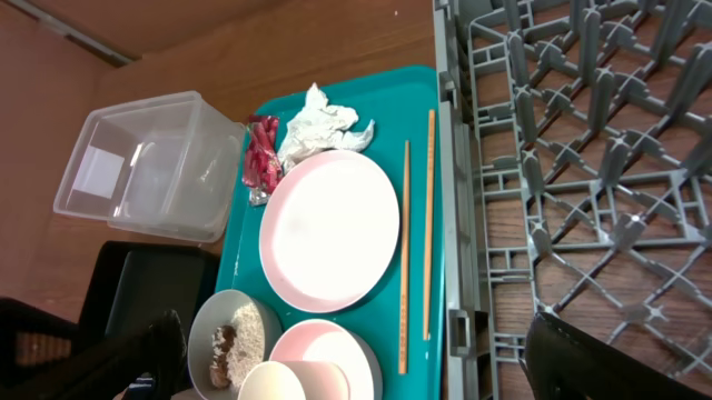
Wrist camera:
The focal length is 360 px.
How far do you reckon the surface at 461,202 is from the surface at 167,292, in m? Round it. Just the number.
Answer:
0.47
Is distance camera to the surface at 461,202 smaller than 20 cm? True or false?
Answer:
false
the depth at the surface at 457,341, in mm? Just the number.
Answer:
234
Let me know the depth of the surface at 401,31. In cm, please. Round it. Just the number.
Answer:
47
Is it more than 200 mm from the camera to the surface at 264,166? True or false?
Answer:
true
